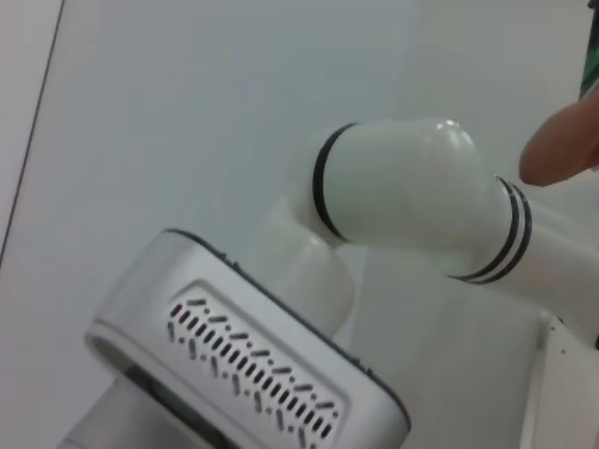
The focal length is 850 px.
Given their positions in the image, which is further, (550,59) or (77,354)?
(550,59)

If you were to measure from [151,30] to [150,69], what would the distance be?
46mm

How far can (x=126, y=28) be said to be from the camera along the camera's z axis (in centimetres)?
96.6

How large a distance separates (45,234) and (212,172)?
191 millimetres

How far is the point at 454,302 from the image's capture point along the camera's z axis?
1.970 meters

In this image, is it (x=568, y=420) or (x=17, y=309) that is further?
(x=568, y=420)

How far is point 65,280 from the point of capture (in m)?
0.928

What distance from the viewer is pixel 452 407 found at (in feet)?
6.405

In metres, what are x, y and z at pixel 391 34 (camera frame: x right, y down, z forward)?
(0.106, -0.220, 0.980)

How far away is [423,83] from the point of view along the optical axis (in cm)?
201.1

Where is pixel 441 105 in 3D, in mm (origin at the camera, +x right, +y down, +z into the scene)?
(336, -282, 2005)

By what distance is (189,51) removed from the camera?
965 millimetres

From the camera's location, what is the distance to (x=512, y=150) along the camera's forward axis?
1.997 metres

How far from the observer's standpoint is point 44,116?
0.950 meters

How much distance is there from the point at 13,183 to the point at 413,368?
4.059 feet

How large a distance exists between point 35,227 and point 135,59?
216mm

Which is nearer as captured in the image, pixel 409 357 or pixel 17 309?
pixel 17 309

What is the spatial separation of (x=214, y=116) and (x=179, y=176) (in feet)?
0.258

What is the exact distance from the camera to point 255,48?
968mm

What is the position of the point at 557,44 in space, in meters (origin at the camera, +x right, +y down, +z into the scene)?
(0.619, -0.434, 2.035)

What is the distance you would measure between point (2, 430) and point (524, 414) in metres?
1.345
